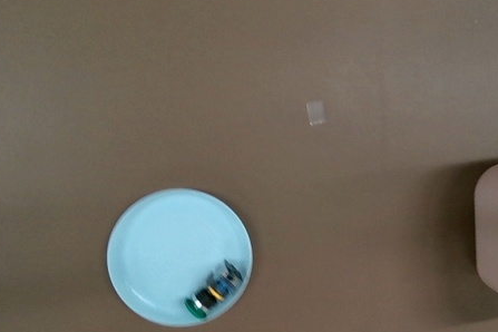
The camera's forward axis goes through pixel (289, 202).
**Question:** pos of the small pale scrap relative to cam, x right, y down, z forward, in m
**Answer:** (0.034, -0.122, 0.588)

